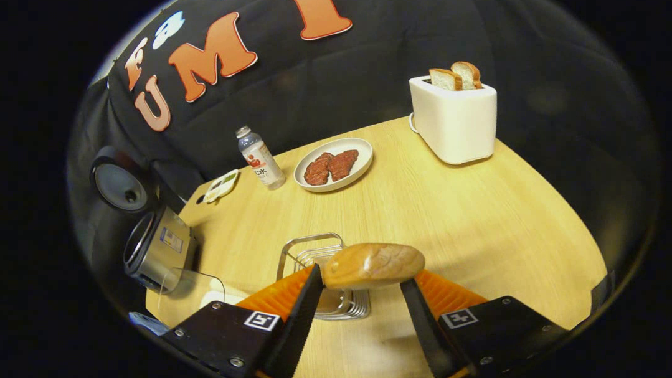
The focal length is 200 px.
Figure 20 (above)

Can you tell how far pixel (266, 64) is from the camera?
20.5 inches
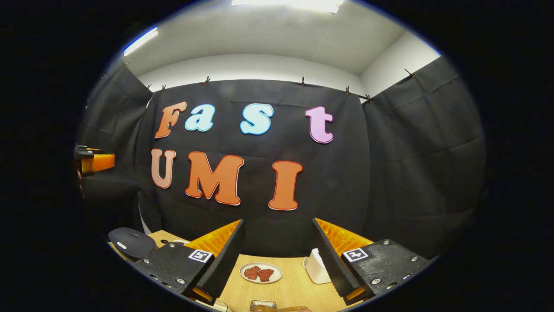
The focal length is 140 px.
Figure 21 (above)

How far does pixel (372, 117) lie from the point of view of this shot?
31.6 inches
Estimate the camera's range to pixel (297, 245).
27.3 inches
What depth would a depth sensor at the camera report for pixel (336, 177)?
30.9 inches
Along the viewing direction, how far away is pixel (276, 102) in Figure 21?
33.8 inches
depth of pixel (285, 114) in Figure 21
33.3 inches
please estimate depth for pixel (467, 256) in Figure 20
8.2 inches
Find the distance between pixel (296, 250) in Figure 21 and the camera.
26.9 inches
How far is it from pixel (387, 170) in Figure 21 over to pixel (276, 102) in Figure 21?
33.8 inches
